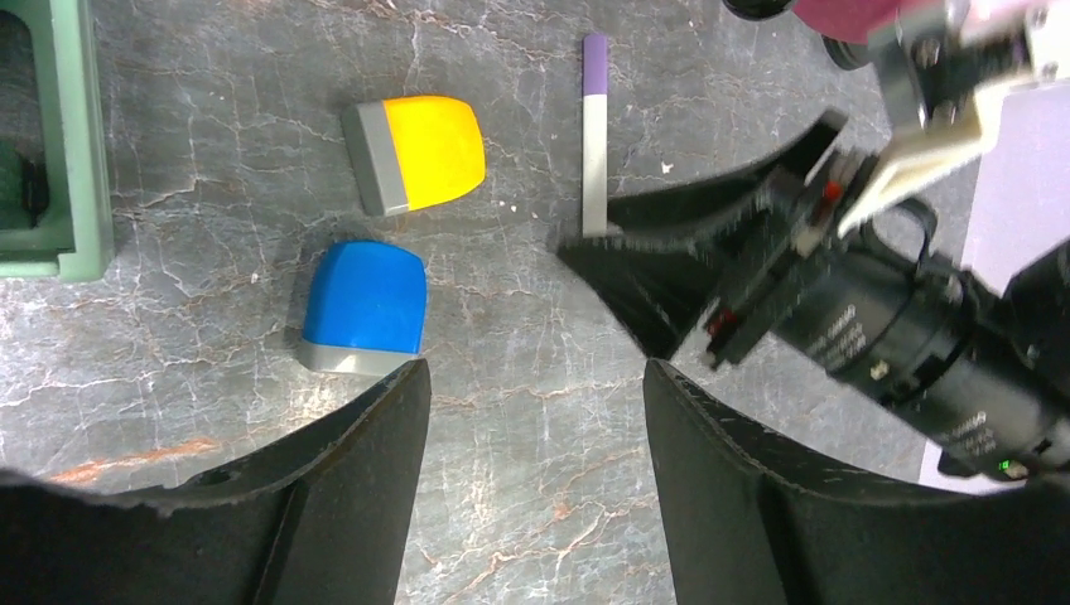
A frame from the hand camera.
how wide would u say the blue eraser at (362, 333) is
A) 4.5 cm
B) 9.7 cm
A)
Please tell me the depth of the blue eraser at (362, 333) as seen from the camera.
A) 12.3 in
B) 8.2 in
B)
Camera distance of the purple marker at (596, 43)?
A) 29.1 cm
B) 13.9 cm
A)
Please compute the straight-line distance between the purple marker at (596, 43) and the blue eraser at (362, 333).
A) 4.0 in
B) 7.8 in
B)
